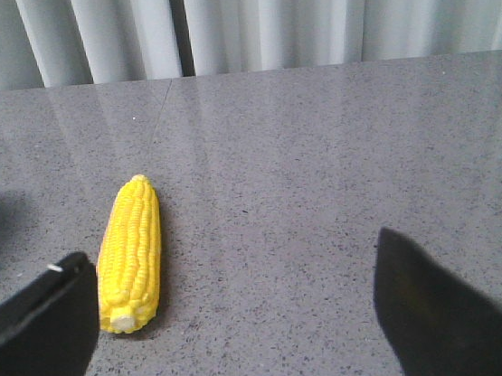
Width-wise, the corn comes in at 5 centimeters.
